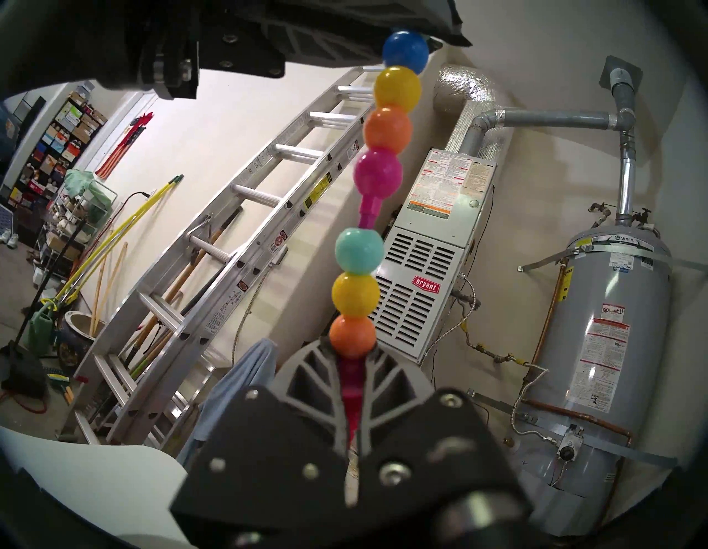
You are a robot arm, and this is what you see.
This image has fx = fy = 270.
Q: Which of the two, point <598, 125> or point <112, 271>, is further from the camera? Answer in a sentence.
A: My answer is point <112, 271>.
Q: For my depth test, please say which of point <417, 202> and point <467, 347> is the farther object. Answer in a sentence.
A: Point <467, 347> is deeper.
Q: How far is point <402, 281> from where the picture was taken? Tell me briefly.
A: Somewhere near 1.15 m.
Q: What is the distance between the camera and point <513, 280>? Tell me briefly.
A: Approximately 1.73 m.
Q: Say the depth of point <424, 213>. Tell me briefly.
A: Roughly 1.25 m.
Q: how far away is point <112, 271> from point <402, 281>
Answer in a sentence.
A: The distance is about 2.04 m.
